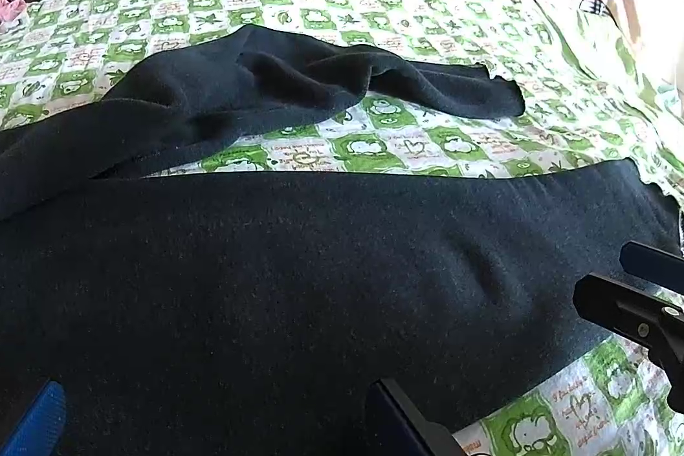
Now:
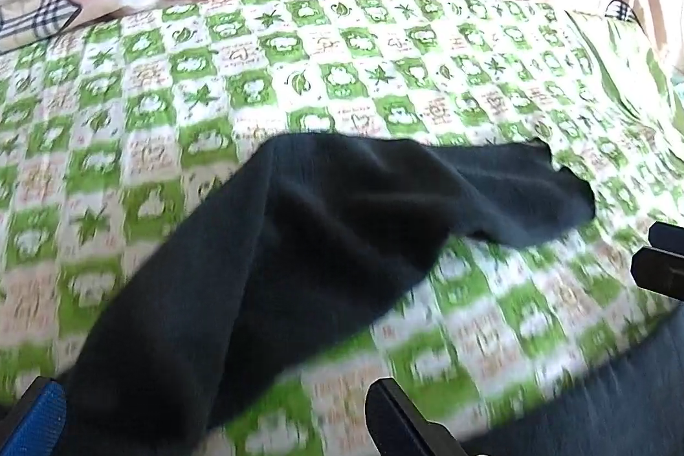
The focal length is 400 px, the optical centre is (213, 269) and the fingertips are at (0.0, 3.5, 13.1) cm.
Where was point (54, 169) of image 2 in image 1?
[96, 52]
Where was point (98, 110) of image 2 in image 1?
[132, 25]
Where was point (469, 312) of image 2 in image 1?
[398, 129]
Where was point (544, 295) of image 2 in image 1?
[469, 135]
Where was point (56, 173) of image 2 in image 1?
[97, 53]
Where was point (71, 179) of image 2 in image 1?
[108, 56]
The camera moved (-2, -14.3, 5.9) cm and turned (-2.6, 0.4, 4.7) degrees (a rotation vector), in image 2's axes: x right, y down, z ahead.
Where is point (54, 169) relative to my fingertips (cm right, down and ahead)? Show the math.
Match in image 1: (96, 52)
Lens distortion: too large to triangulate
Estimated depth ≈ 26.3 cm
Right of the camera ≈ -11.4 cm
Down from the camera ≈ -7.2 cm
From the fingertips = (right, down, depth) − fingertips = (-11.4, -7.2, 26.3) − (0.0, 3.5, 13.1) = (-11.4, -10.7, 13.2) cm
Would closing now pinch that exact spot? no
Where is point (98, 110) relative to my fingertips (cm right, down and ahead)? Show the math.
Match in image 1: (132, 25)
Lens distortion: too large to triangulate
Estimated depth ≈ 29.1 cm
Right of the camera ≈ -9.2 cm
Down from the camera ≈ -12.6 cm
From the fingertips = (right, down, depth) − fingertips = (-9.2, -12.6, 29.1) − (0.0, 3.5, 13.1) = (-9.2, -16.1, 16.0) cm
Would closing now pinch that exact spot? no
